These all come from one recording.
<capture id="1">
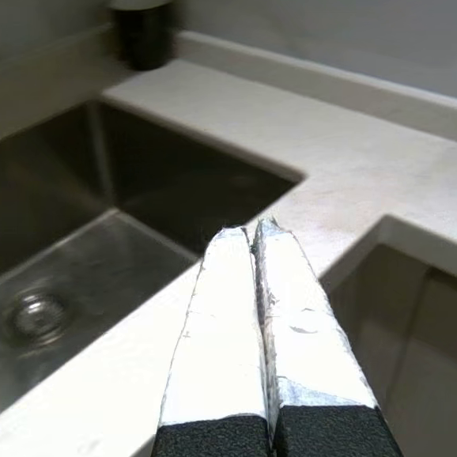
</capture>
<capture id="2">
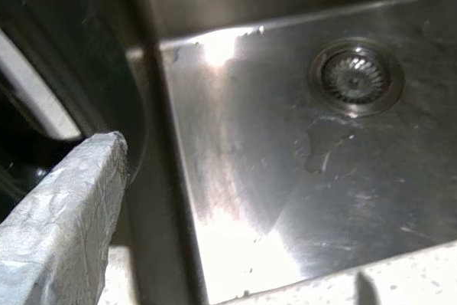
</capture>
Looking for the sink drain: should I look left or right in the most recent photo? Right.
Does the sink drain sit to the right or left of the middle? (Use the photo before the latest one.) Left.
